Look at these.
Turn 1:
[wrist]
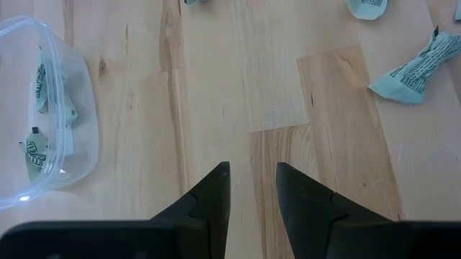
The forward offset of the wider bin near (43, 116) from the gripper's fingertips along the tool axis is 4.6 inches.
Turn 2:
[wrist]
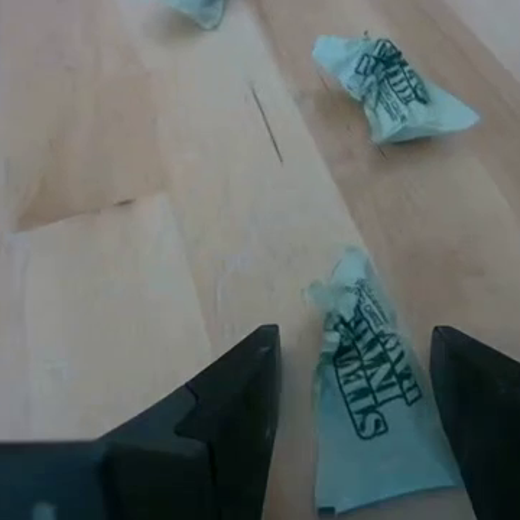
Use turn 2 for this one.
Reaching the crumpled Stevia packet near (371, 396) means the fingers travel 0.1 inches right, 0.2 inches down and 0.5 inches back.
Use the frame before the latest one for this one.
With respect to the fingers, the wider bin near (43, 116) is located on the left.
